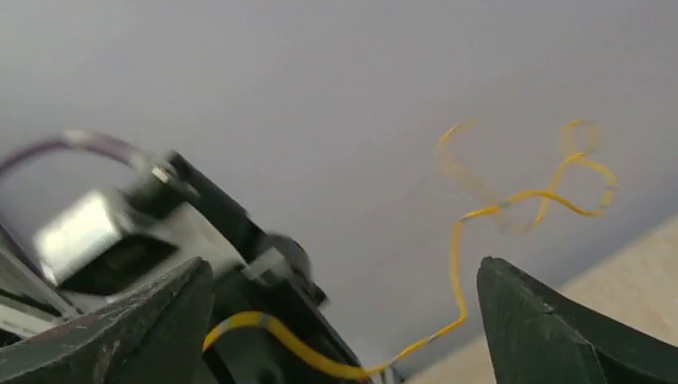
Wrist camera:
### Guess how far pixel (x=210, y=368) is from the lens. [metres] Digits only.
0.216

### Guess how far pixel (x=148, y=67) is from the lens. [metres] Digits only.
0.618

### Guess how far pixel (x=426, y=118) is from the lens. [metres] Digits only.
0.656

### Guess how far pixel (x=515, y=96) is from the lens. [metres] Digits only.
0.650

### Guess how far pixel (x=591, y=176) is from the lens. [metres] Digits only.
0.692

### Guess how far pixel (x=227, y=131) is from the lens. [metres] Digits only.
0.651

